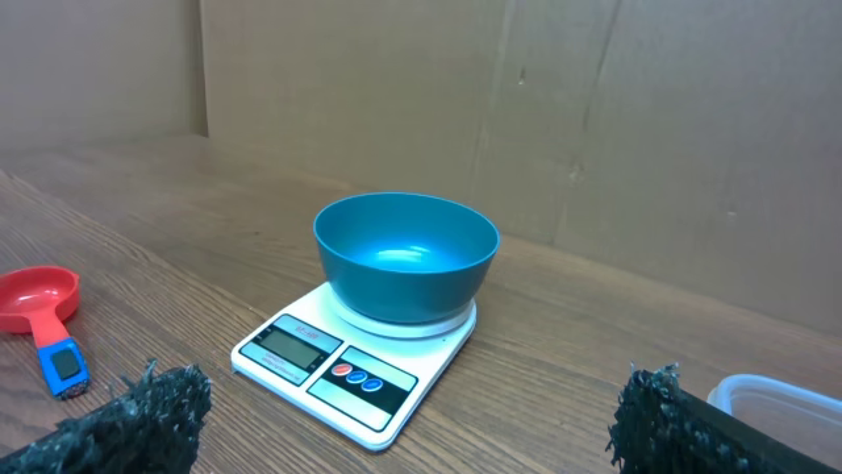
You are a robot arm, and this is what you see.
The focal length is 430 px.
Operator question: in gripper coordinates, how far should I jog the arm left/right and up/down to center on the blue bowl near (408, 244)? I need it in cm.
left 1.2, then down 13.1
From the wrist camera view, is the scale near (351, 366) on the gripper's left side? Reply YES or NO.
YES.
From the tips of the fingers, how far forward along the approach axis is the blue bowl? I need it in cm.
34.8
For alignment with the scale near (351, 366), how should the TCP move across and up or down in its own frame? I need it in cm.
left 5.3, then down 16.3
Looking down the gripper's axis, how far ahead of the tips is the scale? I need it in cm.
19.1
